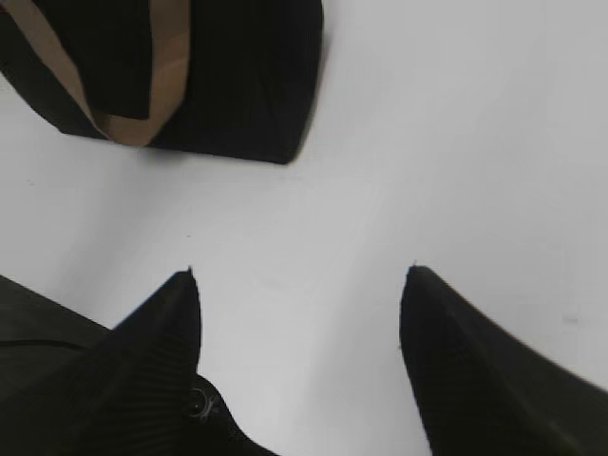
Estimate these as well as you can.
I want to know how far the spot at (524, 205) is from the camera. roughly 15.8 in
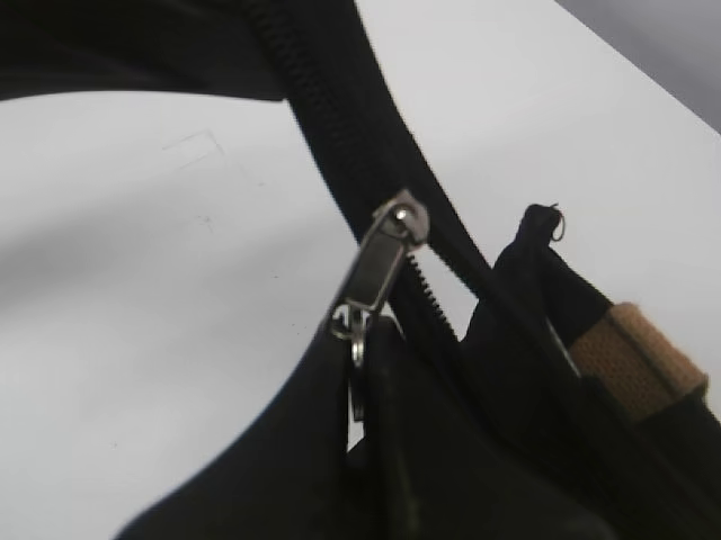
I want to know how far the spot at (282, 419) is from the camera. roughly 3.2 in
